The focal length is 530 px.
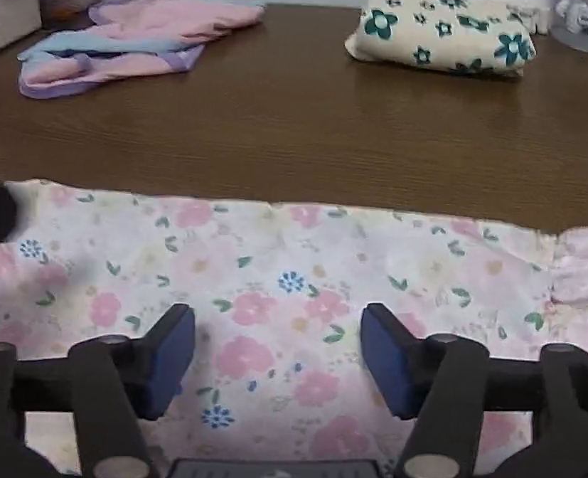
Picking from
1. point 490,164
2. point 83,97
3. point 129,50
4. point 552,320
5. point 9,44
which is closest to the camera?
point 552,320

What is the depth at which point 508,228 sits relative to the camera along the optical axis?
0.21 m

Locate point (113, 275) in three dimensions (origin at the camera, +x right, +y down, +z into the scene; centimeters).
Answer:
(-7.4, 1.6, 21.2)

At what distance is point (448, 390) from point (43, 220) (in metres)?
0.20

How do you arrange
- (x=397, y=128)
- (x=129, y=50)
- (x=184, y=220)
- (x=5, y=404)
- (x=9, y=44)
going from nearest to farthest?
(x=5, y=404) → (x=184, y=220) → (x=397, y=128) → (x=129, y=50) → (x=9, y=44)

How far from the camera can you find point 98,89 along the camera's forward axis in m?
0.40

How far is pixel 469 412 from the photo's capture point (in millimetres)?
75

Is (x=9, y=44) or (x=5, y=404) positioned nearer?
(x=5, y=404)

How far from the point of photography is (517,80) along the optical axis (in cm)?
41.1

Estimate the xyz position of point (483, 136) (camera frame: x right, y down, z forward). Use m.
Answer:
(0.126, -0.066, 0.333)

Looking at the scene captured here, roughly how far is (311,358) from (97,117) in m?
0.27

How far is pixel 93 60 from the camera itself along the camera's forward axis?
424 mm

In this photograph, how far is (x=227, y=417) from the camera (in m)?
0.16

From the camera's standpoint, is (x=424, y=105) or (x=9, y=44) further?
(x=9, y=44)

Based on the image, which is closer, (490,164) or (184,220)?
(184,220)

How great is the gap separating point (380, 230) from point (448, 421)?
0.14 meters

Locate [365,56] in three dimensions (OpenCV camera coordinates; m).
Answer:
(0.062, -0.155, 0.433)

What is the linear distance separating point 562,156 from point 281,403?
25.3 centimetres

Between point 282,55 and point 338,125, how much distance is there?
0.15 meters

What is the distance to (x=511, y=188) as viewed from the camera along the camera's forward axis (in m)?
0.28

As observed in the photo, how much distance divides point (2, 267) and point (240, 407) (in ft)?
0.40

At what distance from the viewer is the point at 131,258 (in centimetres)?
21.7

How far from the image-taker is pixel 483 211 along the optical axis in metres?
0.27
